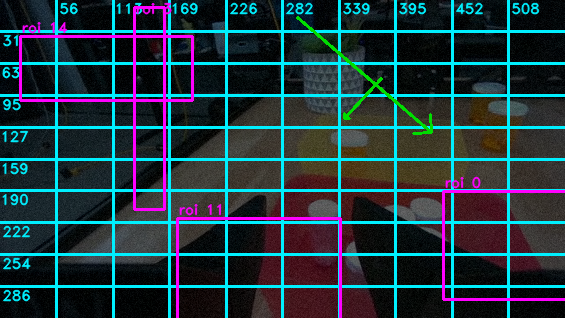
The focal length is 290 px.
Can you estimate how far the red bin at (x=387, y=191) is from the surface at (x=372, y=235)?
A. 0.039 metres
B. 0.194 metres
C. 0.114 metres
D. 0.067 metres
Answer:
B
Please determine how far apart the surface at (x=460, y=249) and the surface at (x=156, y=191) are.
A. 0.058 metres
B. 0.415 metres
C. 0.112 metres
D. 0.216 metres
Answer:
B
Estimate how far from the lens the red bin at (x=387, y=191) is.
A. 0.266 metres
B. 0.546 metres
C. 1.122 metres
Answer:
A
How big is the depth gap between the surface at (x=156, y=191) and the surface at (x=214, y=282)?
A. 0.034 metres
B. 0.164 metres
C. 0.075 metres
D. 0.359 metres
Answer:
D
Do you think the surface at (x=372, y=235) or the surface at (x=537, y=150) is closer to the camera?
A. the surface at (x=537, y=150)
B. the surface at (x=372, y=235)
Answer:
B
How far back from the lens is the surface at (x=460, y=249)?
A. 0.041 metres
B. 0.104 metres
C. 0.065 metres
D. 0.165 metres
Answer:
C
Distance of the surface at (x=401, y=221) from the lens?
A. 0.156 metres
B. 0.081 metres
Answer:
B
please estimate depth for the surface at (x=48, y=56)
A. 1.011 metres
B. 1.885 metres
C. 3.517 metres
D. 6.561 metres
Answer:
C
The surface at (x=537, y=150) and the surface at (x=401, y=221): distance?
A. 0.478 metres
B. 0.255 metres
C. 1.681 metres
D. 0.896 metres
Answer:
A
